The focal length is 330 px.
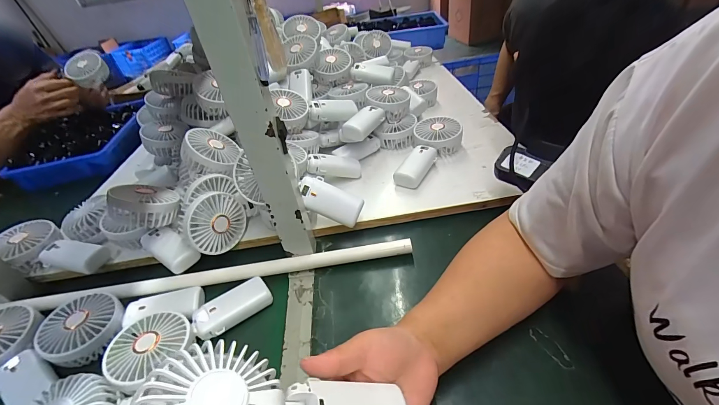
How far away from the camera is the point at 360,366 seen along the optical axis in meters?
0.26

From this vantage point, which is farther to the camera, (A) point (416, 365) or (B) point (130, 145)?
(B) point (130, 145)

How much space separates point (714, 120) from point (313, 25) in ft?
2.48

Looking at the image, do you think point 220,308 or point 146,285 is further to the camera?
point 146,285

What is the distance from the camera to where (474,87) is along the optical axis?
1636 mm

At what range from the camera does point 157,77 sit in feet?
2.05

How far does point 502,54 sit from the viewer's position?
876 mm

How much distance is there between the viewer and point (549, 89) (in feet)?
1.38

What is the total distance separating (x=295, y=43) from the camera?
2.194 feet

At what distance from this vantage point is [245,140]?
0.34m

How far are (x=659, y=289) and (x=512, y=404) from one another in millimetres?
170

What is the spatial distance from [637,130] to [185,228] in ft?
1.57

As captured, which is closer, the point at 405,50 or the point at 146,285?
the point at 146,285

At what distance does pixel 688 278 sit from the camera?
20.5 cm

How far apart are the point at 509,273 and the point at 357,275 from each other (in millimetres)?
198

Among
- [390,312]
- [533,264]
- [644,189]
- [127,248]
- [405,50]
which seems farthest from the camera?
[405,50]

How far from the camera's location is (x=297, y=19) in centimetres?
73.7

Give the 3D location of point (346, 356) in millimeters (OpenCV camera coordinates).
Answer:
(-11, 121, 258)

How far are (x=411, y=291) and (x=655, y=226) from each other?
252 millimetres

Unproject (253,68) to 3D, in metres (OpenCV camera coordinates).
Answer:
(-0.097, -0.122, 0.299)

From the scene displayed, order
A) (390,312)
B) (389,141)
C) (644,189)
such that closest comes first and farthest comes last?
(644,189)
(390,312)
(389,141)

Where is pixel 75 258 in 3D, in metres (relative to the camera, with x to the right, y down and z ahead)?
(-0.416, 0.082, 0.480)

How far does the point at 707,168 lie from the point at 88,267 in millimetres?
661
